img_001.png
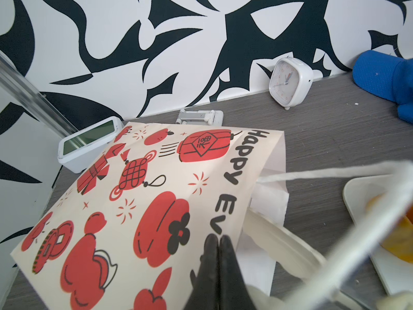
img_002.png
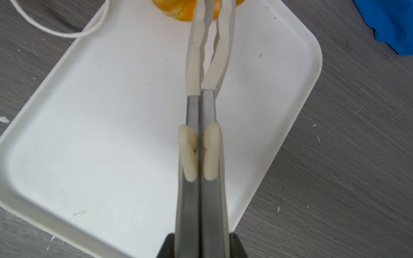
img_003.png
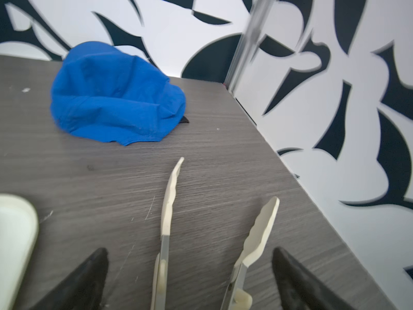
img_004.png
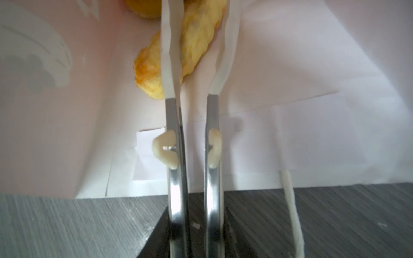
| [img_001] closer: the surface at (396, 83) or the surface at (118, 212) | surface at (118, 212) |
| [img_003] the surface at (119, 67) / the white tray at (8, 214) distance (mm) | 220 |
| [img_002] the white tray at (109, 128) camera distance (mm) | 199 |
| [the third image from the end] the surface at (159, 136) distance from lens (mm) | 213 |
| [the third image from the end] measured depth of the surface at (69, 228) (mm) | 191 |
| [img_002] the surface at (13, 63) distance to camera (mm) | 178 |
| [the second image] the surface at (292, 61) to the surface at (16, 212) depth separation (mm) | 87 |
